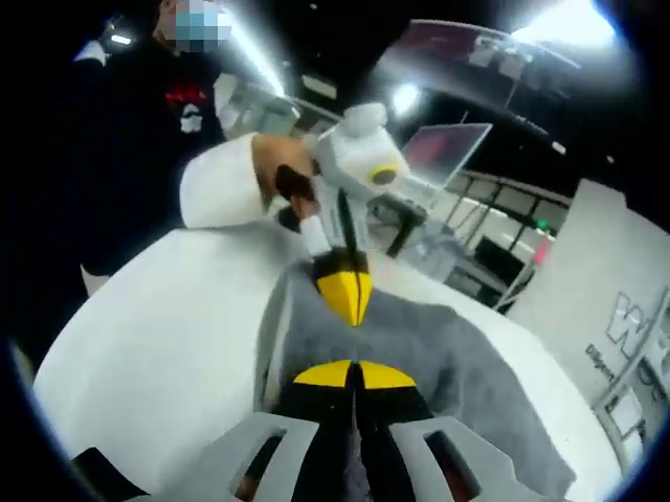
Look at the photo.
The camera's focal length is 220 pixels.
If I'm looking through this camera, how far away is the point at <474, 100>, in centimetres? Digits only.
36.5
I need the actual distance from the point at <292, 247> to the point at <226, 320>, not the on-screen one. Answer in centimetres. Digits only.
16.2
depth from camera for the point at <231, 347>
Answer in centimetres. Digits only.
11.6
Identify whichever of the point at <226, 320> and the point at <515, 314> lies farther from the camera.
point at <515, 314>
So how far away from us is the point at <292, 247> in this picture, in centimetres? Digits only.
28.2
